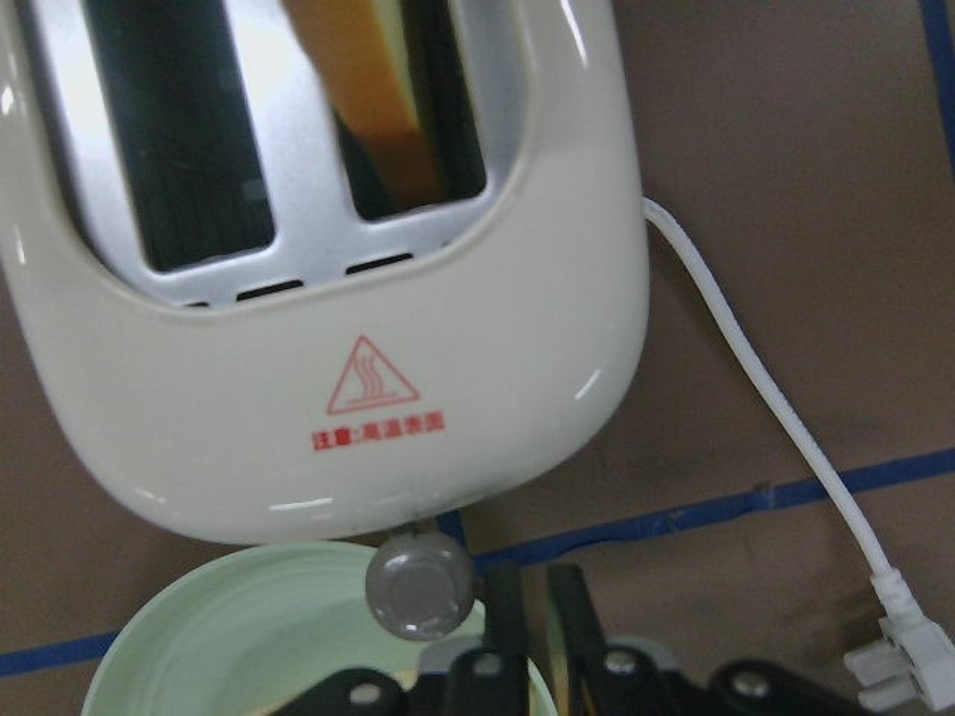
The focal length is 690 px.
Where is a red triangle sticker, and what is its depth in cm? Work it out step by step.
Pixel: (369, 384)
Edges: (361, 337), (373, 408)
Size in the image = √((373 - 361)² + (408 - 337)²) = 72 px
Physical size ≈ 1.4 cm
Depth = focal length · physical size / size in the image = 690 · 1.4 / 72 = 13.4 cm
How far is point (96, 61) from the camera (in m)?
0.13
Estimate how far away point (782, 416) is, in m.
0.28
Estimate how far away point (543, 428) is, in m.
0.13
